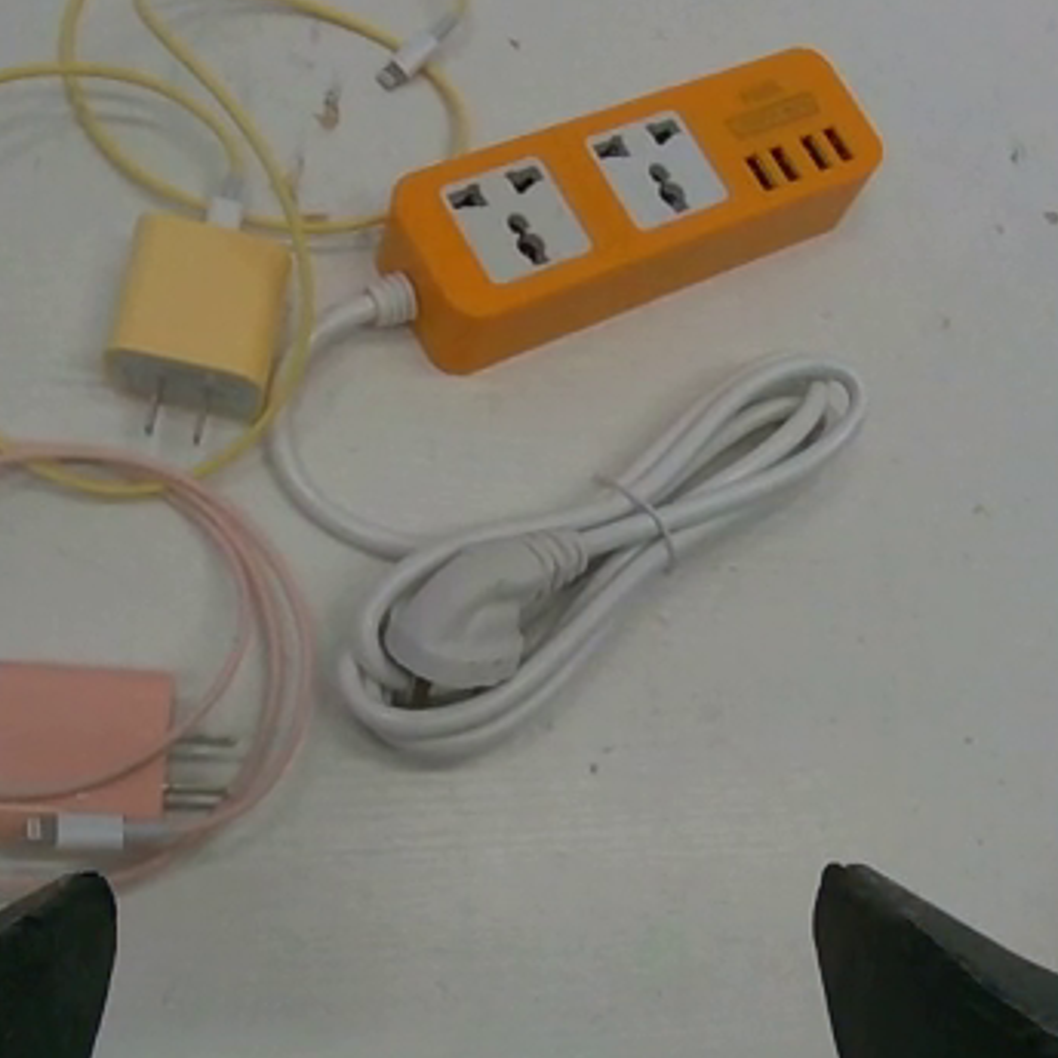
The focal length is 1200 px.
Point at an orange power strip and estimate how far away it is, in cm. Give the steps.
Location: (530, 238)
Edges: (594, 114), (666, 294)
Span in pixels = √((666 - 594)² + (294 - 114)²) = 194 px
Actual span ≈ 5.5 cm
Distance from the camera = focal length × actual span / span in pixels = 1200 × 5.5 / 194 = 34.0 cm
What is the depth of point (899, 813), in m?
0.35
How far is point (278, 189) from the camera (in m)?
0.34
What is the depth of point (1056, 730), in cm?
36.9
